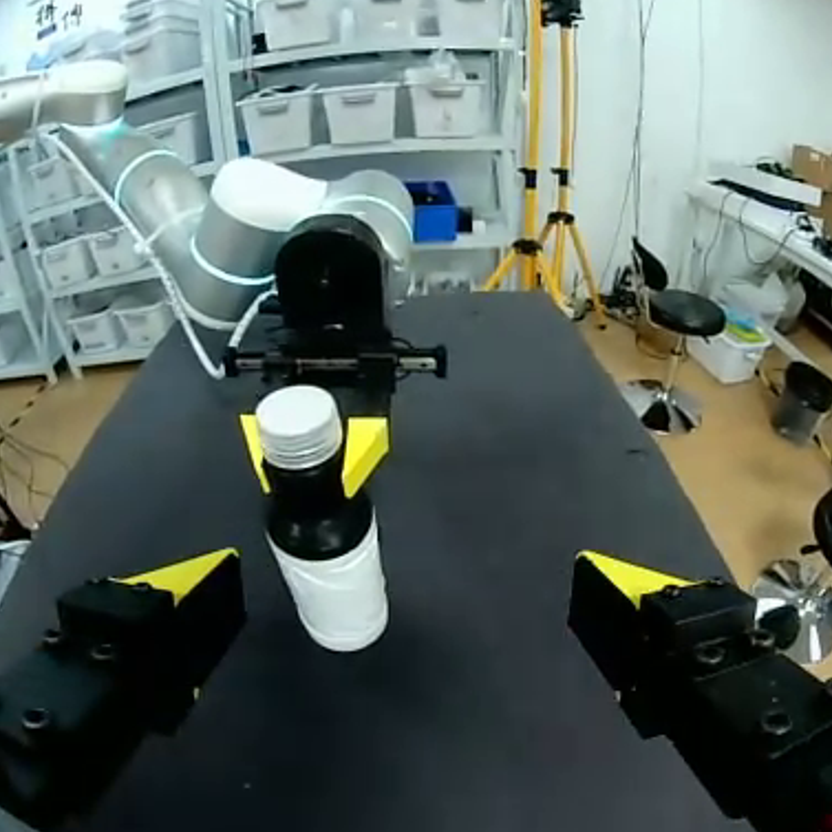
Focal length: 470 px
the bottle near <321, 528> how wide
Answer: 2.3 in or so.
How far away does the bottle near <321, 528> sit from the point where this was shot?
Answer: 8.9 in.
